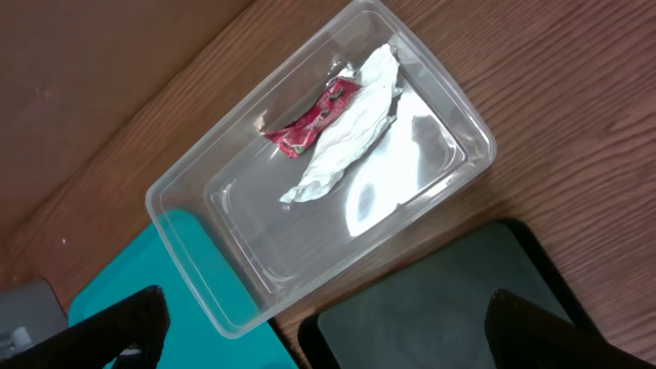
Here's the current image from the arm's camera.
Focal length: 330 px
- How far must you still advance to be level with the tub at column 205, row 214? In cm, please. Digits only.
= 32.0
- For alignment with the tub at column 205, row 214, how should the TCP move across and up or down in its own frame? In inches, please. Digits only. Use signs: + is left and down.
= [+6.5, +6.1]
